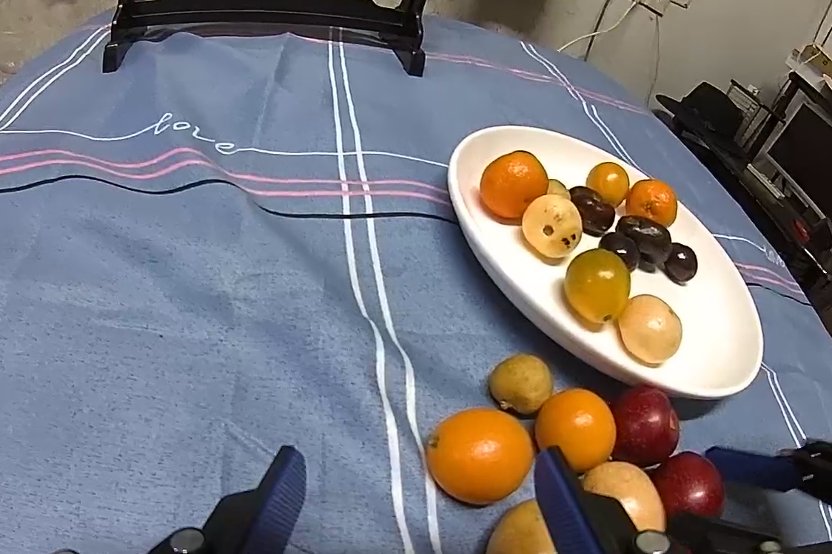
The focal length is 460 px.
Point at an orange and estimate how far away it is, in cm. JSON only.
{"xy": [482, 452], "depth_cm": 15.5}
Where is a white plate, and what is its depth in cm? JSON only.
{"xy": [720, 355], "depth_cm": 26.5}
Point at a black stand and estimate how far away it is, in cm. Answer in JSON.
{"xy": [186, 7], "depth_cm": 35.8}
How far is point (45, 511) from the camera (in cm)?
11.7
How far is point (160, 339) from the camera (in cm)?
17.5
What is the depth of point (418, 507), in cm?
16.5
